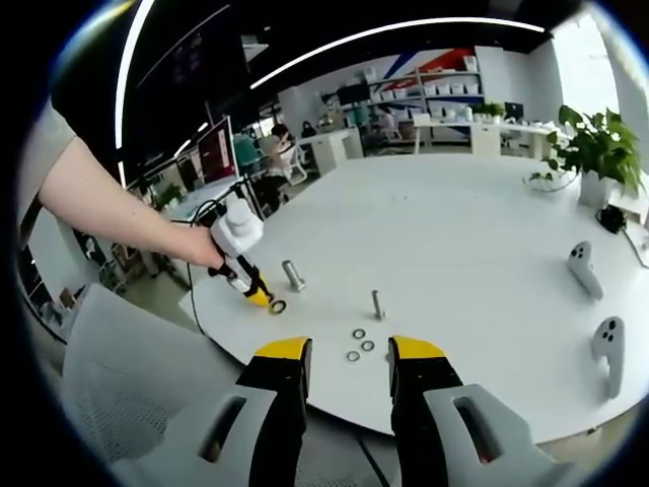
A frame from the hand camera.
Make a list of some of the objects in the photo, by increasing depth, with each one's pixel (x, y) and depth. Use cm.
- metal ring: [352, 356], 27.2 cm
- metal ring: [277, 306], 39.0 cm
- metal bolt: [297, 283], 40.4 cm
- computer monitor: [216, 149], 72.6 cm
- green potted plant: [497, 111], 211.2 cm
- green potted plant: [479, 111], 237.7 cm
- green potted plant: [171, 195], 284.1 cm
- computer monitor: [359, 92], 360.7 cm

